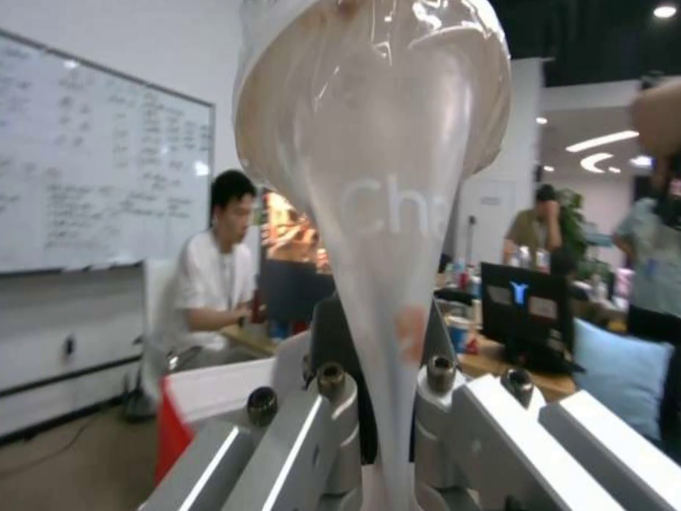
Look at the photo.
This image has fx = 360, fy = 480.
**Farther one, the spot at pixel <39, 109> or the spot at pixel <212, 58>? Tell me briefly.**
The spot at pixel <212, 58> lies farther out.

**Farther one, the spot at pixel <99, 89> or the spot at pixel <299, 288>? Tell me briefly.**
The spot at pixel <99, 89> lies farther out.

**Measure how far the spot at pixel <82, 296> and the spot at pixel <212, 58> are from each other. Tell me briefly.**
Close to 149 centimeters.

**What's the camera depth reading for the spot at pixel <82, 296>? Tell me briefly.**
About 208 centimeters from the camera.

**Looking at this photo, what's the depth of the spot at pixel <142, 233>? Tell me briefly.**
About 221 centimeters.

